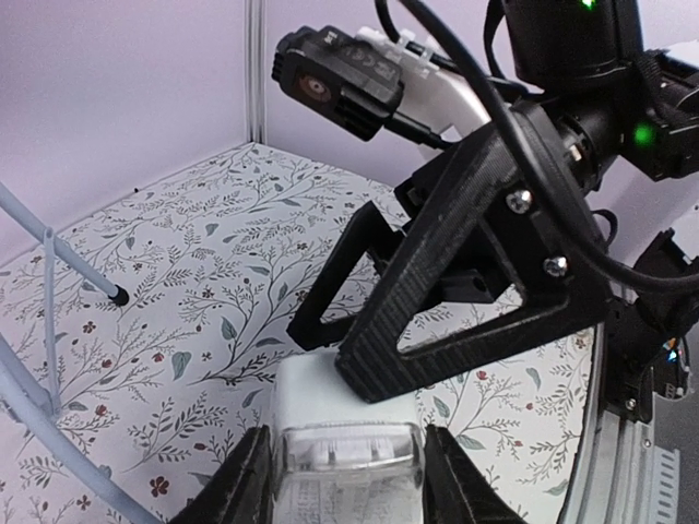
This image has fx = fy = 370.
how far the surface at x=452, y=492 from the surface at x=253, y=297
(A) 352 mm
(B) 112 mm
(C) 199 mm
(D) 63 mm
(A)
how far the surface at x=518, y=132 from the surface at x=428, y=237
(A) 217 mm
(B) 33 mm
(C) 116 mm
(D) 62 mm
(B)
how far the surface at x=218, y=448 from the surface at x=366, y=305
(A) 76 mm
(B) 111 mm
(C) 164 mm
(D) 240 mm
(D)
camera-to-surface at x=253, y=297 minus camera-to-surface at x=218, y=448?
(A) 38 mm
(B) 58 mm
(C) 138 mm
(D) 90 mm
(C)
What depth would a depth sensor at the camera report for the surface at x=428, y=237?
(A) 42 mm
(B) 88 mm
(B)
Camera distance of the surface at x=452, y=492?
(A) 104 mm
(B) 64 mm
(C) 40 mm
(B)
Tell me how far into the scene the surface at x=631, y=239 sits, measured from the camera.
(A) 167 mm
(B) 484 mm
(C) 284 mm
(B)
